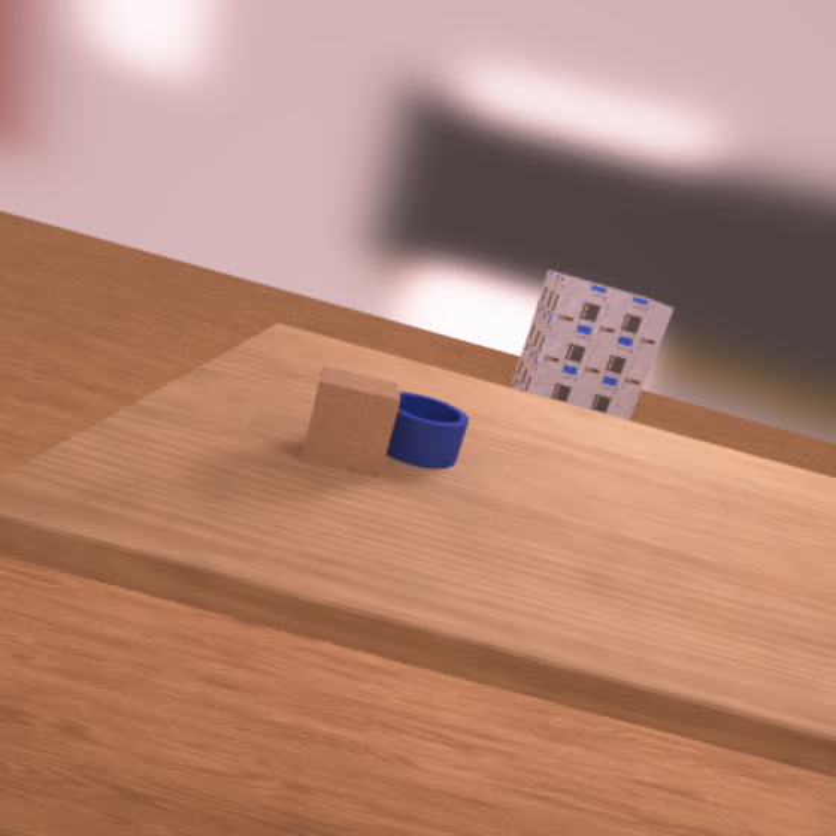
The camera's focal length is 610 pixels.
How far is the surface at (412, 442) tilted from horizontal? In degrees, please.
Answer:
90 deg
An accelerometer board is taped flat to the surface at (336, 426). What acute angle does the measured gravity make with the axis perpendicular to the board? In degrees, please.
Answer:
90 deg
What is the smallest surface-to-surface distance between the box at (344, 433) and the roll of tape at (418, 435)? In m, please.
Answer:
0.009m
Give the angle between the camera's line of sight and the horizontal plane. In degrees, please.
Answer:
18 deg
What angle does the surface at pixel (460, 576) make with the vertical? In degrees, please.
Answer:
90 deg
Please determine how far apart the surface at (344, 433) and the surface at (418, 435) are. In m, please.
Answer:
0.087m
